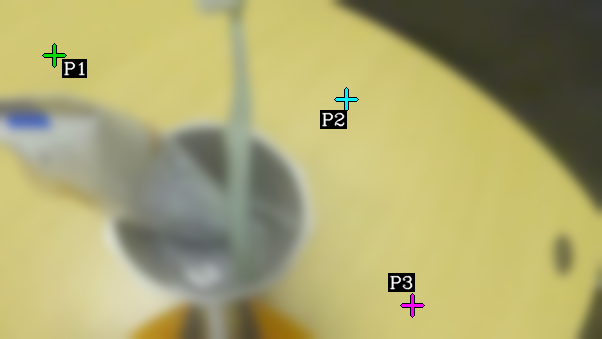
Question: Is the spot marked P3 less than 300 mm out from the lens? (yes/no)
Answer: Yes.

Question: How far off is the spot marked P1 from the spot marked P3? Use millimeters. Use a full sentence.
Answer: The straight-line distance between the spot marked P3 and the spot marked P1 is 384 mm.

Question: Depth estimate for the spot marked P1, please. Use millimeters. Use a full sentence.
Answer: From the lens, the spot marked P1 is about 220 mm away.

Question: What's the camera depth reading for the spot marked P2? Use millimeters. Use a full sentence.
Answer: The range from the camera to the spot marked P2 is 290 mm.

